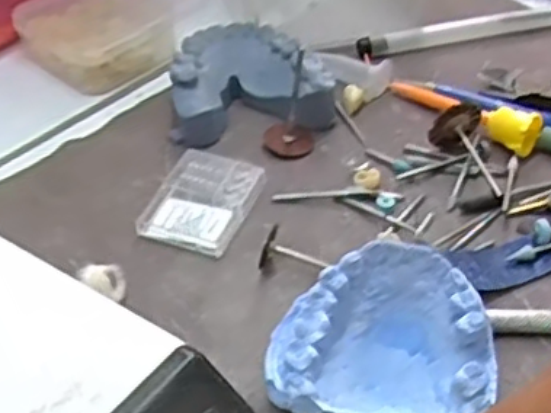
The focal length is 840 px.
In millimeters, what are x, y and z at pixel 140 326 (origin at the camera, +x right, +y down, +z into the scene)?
(-32, 30, 211)

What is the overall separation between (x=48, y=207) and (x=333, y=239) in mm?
109

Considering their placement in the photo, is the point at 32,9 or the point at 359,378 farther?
the point at 32,9

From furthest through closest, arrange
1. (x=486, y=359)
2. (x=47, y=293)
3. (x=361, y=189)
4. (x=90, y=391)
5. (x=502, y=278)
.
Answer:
(x=361, y=189) > (x=502, y=278) > (x=486, y=359) > (x=47, y=293) > (x=90, y=391)

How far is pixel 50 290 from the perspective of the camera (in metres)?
0.220

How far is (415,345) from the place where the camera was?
265 mm

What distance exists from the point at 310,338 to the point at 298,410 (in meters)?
0.022

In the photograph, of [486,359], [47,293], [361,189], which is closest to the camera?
[47,293]

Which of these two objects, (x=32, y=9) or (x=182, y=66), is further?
(x=32, y=9)

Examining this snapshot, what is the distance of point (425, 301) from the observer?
0.870ft

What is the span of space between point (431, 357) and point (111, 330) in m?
0.103

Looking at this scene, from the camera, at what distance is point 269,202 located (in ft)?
1.105

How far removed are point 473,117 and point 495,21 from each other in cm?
8.9

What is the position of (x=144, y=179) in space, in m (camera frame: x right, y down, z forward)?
(-0.050, -0.010, 0.348)

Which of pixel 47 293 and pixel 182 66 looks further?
pixel 182 66

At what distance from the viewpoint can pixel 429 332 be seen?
0.864 ft

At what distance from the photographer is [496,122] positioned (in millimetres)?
352

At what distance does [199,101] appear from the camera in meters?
0.359

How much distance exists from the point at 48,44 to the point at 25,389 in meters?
0.227

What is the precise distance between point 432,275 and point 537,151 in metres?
0.119

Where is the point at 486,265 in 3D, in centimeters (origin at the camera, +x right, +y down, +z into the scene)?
(7.7, 2.1, 30.2)

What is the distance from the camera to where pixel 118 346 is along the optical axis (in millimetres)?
206

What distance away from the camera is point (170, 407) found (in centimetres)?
19.3
